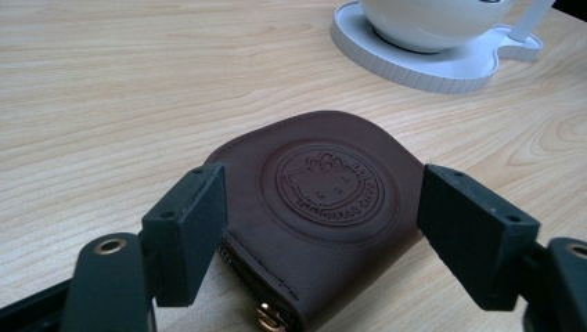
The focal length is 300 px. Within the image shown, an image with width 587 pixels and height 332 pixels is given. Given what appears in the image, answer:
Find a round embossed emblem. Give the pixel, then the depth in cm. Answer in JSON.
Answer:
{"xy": [324, 183], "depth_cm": 13.5}

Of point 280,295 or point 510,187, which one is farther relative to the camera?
point 510,187

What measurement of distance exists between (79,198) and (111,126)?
5.1 centimetres

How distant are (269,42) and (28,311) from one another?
26.1cm

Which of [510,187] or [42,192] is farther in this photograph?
[510,187]

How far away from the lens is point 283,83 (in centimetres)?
23.2

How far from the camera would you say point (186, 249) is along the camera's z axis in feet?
0.223

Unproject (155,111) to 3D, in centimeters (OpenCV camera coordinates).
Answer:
(-8.7, -3.5, 18.9)

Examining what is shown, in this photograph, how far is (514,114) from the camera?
10.21 inches

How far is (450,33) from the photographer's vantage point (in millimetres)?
248

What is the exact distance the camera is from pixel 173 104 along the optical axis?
0.643 feet

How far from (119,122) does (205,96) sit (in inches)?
2.21

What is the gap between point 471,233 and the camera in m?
0.076

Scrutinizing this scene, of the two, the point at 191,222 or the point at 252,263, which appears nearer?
the point at 191,222

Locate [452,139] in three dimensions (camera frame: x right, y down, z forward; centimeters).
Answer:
(11.7, -2.0, 22.0)

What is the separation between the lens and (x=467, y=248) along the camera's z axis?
78 millimetres

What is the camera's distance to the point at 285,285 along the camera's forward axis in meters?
0.102
